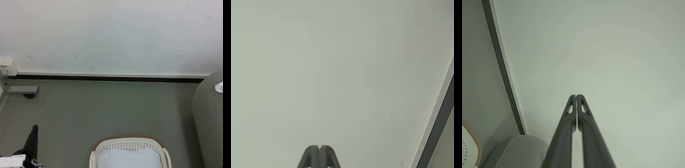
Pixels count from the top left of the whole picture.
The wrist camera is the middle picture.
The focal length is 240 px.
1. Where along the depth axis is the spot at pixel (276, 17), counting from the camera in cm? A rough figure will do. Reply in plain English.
Relative to the camera, the spot at pixel (276, 17) sits at a depth of 62 centimeters.
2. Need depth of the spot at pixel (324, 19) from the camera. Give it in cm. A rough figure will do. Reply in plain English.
The spot at pixel (324, 19) sits 64 centimeters from the camera.
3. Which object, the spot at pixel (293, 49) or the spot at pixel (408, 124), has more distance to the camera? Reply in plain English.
Between the spot at pixel (293, 49) and the spot at pixel (408, 124), the more distant from the lens is the spot at pixel (408, 124).
